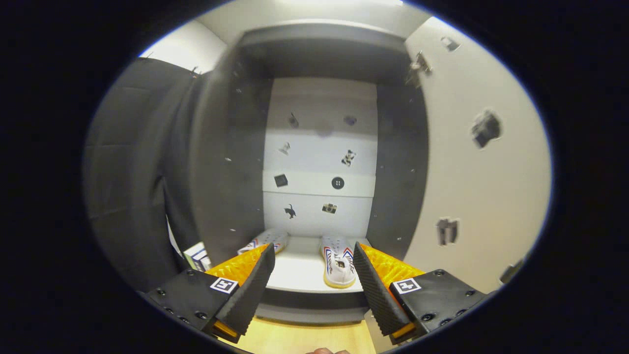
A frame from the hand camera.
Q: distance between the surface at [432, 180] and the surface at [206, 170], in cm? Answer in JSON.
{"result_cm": 35.1}
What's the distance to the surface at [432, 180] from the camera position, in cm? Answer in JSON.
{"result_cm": 20.4}
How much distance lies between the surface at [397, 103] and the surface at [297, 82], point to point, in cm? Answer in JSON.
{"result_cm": 32.8}
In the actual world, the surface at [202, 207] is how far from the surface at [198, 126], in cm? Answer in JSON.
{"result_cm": 13.9}
